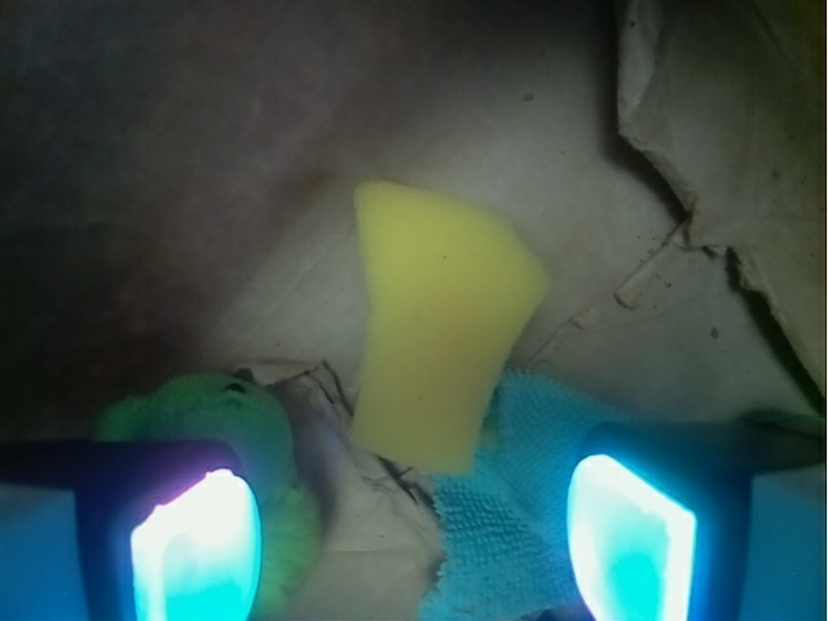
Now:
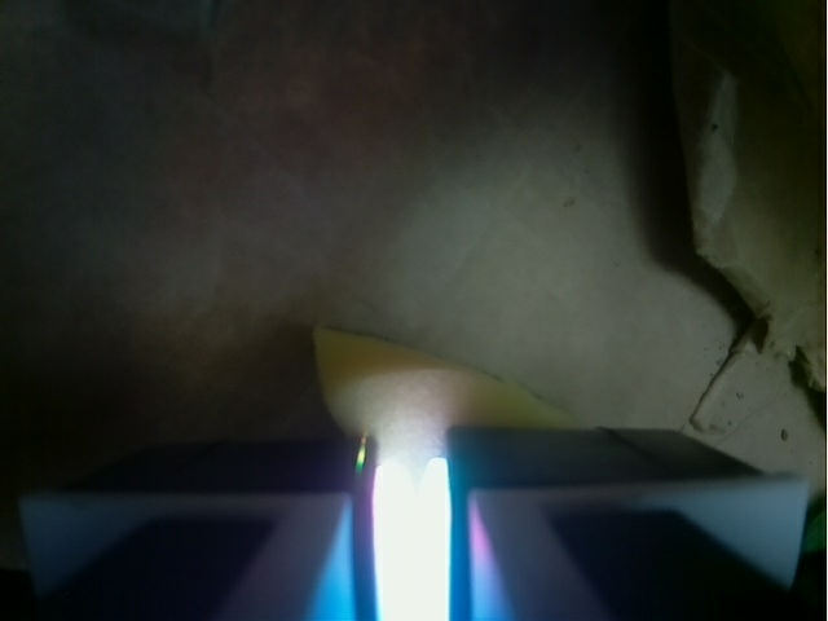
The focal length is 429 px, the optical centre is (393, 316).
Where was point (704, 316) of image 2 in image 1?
[641, 208]
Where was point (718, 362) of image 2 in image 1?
[650, 251]
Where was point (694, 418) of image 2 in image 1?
[617, 292]
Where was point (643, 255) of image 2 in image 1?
[589, 148]
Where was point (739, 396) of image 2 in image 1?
[668, 284]
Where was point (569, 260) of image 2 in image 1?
[523, 143]
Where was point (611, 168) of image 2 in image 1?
[568, 75]
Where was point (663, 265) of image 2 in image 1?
[606, 159]
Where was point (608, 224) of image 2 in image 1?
[560, 119]
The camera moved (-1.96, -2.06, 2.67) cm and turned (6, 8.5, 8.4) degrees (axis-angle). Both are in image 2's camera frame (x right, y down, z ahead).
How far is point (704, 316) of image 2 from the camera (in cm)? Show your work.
In image 1: (641, 208)
Lens distortion: too large to triangulate
Depth ≈ 7.5 cm
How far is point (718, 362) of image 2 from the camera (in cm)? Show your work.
In image 1: (650, 251)
Lens distortion: too large to triangulate
Depth ≈ 7.8 cm
